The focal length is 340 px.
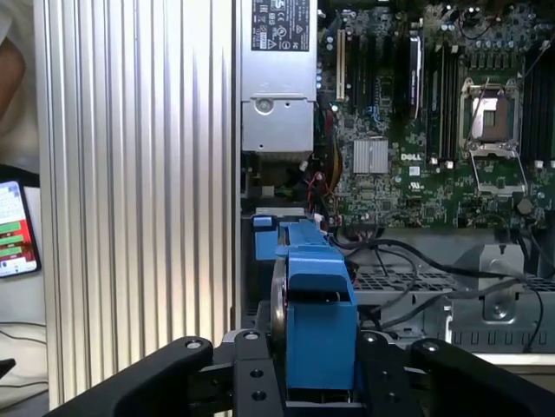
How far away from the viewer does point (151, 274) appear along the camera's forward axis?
480mm

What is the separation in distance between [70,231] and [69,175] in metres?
0.079

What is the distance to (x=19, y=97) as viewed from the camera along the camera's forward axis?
62.0 centimetres

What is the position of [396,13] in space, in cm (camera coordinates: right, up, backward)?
(14.9, 25.1, -42.8)

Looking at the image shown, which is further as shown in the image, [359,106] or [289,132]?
[359,106]

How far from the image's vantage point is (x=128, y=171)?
0.468m

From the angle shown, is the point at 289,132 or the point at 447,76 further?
the point at 447,76

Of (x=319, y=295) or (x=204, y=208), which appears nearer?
(x=319, y=295)

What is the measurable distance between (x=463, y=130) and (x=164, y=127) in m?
0.394

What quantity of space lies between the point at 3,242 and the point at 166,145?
0.361 metres

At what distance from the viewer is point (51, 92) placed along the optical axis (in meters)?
0.462

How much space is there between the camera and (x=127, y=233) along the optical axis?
47.7cm

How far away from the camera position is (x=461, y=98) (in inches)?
17.11

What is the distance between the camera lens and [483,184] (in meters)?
0.447

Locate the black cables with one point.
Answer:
[408, 255]

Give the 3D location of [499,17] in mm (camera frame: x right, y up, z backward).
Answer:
(279, 245, -427)

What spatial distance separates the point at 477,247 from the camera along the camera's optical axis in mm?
383

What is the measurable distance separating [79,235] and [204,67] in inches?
11.44
